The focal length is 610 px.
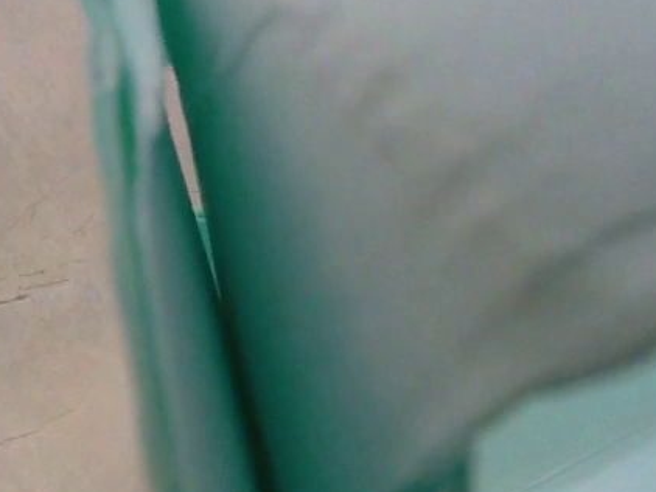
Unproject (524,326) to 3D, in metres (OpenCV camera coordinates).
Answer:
(0.045, 0.019, 0.141)

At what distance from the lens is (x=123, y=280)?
0.123 meters

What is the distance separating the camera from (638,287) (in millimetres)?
154

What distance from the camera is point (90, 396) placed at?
4.76 inches

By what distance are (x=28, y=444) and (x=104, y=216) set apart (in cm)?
4.8

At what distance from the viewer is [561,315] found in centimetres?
14.6

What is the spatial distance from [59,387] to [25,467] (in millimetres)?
17

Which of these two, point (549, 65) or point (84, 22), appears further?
point (549, 65)

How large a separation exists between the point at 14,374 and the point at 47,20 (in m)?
0.067

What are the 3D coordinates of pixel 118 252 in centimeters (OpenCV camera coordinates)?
(-4.3, 0.1, 12.3)

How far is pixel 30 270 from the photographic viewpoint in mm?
113

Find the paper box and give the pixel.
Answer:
(460,151)

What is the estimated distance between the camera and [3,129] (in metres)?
0.110

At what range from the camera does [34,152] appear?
113 mm

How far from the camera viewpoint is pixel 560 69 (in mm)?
161
